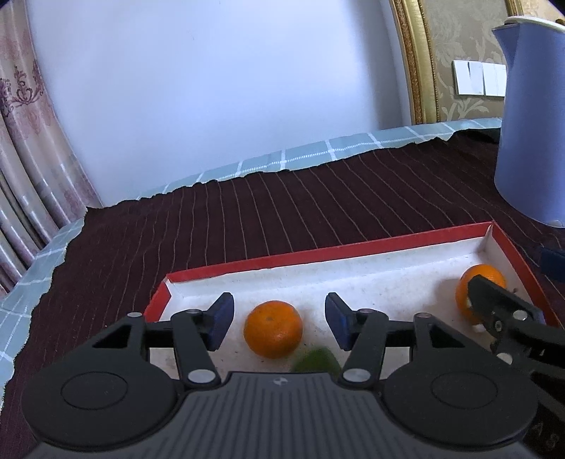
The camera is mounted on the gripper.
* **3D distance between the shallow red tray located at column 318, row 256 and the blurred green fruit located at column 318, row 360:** 8 centimetres
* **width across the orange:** 4 centimetres
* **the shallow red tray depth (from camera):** 22 centimetres
